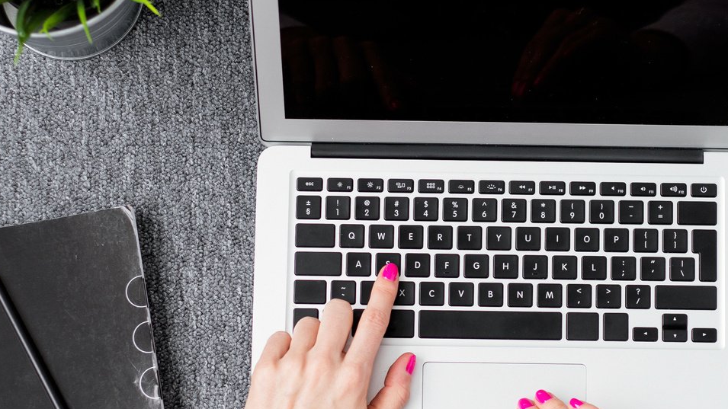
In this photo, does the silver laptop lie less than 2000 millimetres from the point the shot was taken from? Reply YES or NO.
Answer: YES
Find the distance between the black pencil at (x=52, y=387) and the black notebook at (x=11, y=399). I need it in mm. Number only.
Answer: 27
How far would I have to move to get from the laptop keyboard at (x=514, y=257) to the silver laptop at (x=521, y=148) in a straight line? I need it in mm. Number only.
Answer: 71
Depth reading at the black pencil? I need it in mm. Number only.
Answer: 698
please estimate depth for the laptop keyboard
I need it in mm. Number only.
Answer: 705
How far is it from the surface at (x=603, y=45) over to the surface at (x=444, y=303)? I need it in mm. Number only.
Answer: 190
